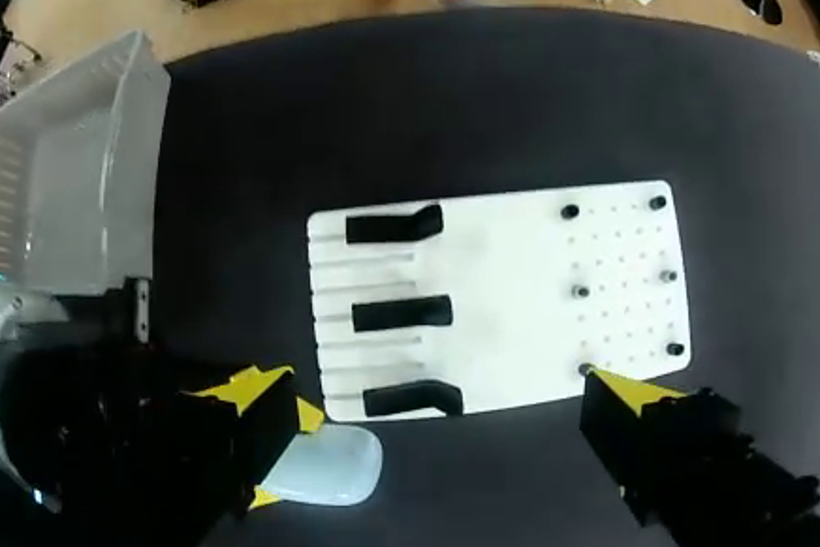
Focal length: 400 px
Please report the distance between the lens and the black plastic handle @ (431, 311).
about 256 mm
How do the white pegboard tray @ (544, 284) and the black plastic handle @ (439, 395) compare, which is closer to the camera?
the black plastic handle
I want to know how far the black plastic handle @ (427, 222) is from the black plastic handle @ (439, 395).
about 115 mm
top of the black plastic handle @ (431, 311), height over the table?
about 41 mm
